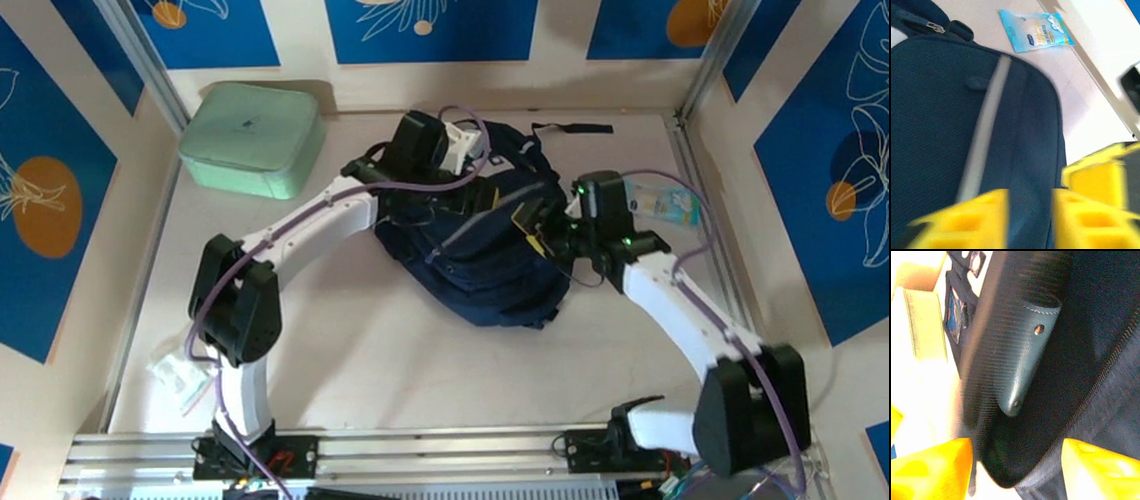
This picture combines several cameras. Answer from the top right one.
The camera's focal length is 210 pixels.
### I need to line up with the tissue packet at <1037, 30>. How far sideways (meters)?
Right 0.018m.

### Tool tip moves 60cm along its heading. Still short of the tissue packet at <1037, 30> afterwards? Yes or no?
No.

